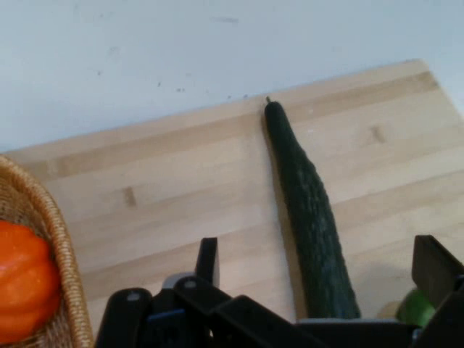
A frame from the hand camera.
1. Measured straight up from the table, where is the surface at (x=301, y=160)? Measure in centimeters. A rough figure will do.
approx. 3 centimetres
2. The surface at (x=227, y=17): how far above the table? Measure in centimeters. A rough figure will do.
approx. 0 centimetres
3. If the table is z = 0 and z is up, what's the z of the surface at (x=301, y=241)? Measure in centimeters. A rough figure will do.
approx. 4 centimetres
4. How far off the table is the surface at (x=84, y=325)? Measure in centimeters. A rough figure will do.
approx. 8 centimetres
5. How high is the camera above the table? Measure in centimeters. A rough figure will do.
approx. 36 centimetres
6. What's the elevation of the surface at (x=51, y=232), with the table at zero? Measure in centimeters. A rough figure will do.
approx. 8 centimetres
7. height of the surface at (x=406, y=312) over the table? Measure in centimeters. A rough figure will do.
approx. 5 centimetres
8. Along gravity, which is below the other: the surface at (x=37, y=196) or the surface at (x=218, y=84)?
the surface at (x=218, y=84)
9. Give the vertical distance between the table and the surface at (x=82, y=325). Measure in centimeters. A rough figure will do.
approx. 8 centimetres
